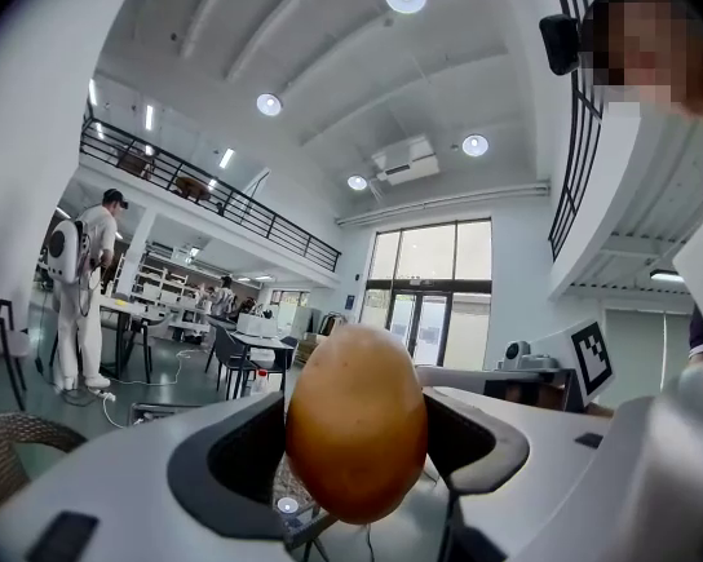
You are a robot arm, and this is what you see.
Quick one: depth of the spot at pixel (190, 225)? Give it in m. Just the number. Answer: 3.2
What is the depth value of the spot at pixel (268, 354)? Give it in m. Just the number. Answer: 2.7
Tell me how far into the scene the spot at pixel (409, 167) sits, measured from the camera. Give it in m. Just the number. Answer: 3.8
Please report the distance between the lens and the spot at pixel (255, 145). Give it in m. Just the number. Answer: 4.2
distance from camera to the spot at pixel (292, 326)? Give it in m. Just the number. Answer: 6.0
